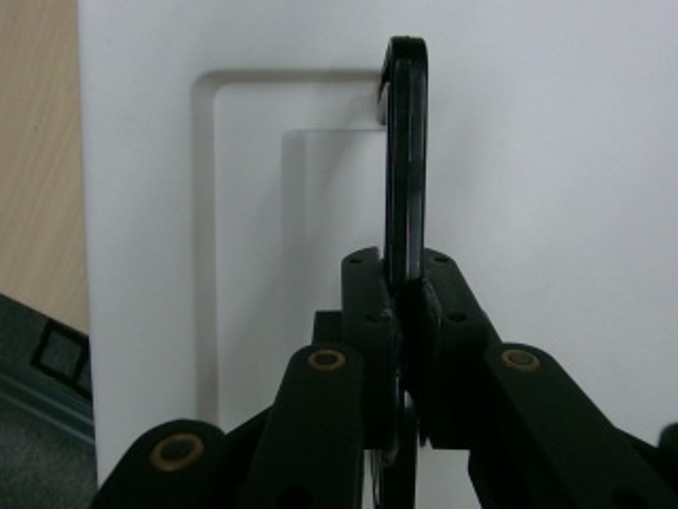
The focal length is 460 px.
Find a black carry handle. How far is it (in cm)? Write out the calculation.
Location: (405, 68)
Endpoints: (402, 37), (402, 289)
Span in pixels = 289 - 37 = 252 px
Real span ≈ 5.0 cm
Distance from the camera = focal length * real span / span in pixels = 460 * 5.0 / 252 = 9.1 cm
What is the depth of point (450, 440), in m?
0.083
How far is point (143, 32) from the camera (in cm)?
15.8
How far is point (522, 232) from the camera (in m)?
0.179
